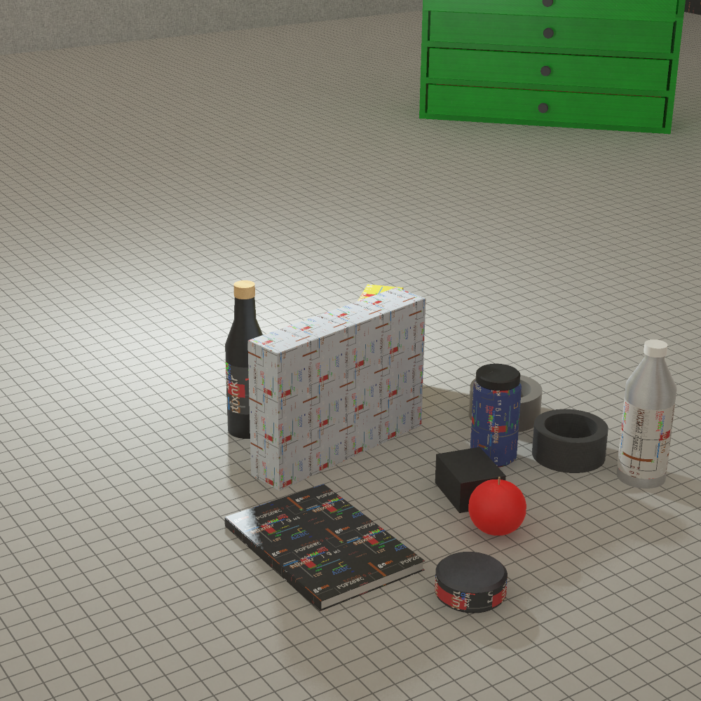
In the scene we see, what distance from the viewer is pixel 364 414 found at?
6.110ft

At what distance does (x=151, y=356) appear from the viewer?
218.3 centimetres

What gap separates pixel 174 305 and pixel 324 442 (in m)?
0.670

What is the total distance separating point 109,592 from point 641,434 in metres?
0.731

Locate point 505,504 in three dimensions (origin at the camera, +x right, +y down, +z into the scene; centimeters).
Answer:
(19.5, 19.3, 164.9)

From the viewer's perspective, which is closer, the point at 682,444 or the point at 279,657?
the point at 279,657

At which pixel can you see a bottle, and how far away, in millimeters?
(647,420), 1758 millimeters

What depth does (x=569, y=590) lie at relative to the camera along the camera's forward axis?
5.170ft

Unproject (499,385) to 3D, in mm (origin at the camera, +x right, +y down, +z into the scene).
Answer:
(204, 47, 1793)

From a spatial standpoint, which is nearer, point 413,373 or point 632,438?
point 632,438

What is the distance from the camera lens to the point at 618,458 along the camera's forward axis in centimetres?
181.9

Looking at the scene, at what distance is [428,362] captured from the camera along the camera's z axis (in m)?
2.170

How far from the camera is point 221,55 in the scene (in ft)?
14.495

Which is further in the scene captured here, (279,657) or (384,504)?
(384,504)

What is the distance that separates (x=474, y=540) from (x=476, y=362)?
1.794 feet

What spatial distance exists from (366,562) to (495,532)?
0.582ft

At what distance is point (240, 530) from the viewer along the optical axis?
166.6 centimetres

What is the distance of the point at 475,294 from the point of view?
2452 millimetres
